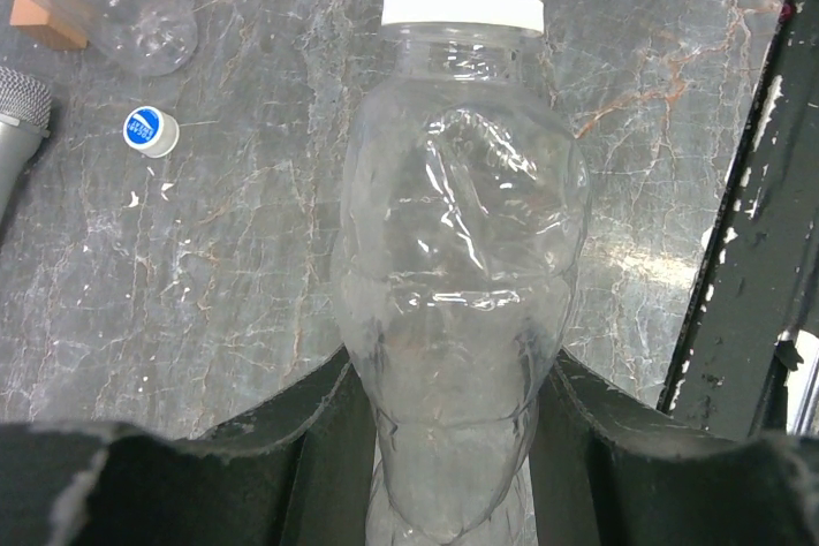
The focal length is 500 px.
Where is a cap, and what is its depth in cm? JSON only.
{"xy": [150, 131], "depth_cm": 31.7}
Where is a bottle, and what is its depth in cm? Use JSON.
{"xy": [465, 188], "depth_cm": 8.4}
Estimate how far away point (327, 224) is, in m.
0.304
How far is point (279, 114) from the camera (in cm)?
32.1
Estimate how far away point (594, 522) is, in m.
0.072
